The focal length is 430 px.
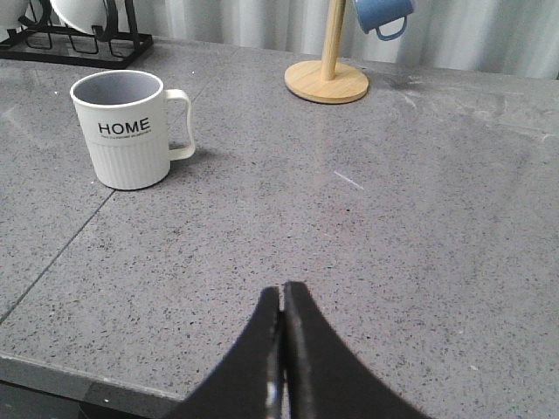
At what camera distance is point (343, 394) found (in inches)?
2.62

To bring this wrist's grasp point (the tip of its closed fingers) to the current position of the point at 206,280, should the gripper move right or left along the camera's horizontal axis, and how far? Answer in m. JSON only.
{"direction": "left", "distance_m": 0.060}

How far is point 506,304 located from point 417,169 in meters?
0.187

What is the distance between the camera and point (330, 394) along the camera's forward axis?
6.7 centimetres

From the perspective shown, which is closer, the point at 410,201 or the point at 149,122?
the point at 149,122

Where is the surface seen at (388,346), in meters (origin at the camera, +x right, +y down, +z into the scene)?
(0.080, 0.106, 0.311)

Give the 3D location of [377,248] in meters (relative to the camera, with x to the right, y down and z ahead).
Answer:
(0.091, 0.044, 0.388)

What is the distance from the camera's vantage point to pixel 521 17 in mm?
724

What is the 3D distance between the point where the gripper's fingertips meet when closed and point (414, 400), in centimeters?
21.0

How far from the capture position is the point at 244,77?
0.675 meters

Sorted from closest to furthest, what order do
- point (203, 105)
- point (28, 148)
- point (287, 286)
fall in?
point (287, 286) → point (28, 148) → point (203, 105)

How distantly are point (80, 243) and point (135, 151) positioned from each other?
97 mm

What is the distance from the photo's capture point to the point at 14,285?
34.2cm

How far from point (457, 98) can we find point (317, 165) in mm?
288

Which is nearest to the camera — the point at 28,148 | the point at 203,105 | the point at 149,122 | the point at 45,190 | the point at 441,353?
the point at 441,353

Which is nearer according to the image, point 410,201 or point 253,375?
point 253,375

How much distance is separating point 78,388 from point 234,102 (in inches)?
16.30

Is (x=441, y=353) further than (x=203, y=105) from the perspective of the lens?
No

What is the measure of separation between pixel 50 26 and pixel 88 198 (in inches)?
19.97

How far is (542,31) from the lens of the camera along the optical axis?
712 mm

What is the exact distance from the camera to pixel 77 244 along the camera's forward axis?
1.241 feet

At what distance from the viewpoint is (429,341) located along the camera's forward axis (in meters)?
0.315

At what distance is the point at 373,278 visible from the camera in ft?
1.184

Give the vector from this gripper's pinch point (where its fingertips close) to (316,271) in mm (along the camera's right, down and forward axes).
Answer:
(31, 30, 247)

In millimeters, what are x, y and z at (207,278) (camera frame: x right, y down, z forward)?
(-57, 65, 354)

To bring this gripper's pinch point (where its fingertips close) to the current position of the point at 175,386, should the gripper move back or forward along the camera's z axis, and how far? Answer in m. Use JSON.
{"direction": "forward", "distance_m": 0.166}

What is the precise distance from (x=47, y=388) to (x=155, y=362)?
7.8 centimetres
